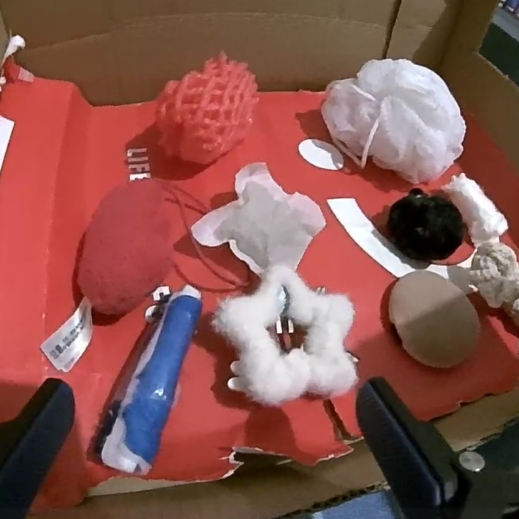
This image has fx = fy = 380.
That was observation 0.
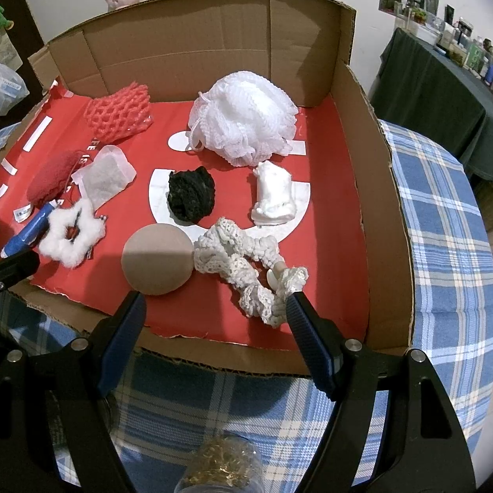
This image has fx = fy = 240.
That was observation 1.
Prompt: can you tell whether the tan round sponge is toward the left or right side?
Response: left

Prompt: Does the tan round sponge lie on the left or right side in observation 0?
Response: right

